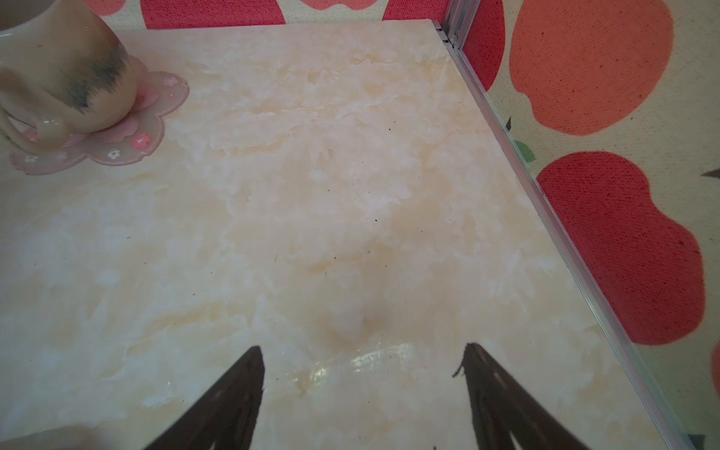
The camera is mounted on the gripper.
Does the gap between the lens and point (230, 262) exceed 33 centimeters? (Y/N)
N
Does the gap between the lens and point (69, 117) exceed 50 centimeters? (Y/N)
N
Does the gap between the lens and point (348, 416) exceed 10 centimeters? (Y/N)
Y
Does the gap between the lens and point (225, 55) exceed 10 centimeters? (Y/N)
Y
Does the gap between the lens and point (76, 331) exceed 8 centimeters? (Y/N)
Y
Does the gap between the lens and point (652, 16) exceed 15 centimeters? (Y/N)
Y
Let me know whether point (281, 329) is farther from the camera than 8.7 centimeters. (Y/N)
Y
How much is the distance from point (281, 329) to point (76, 331)? Reply in plain English.
They're about 13.6 centimeters apart.
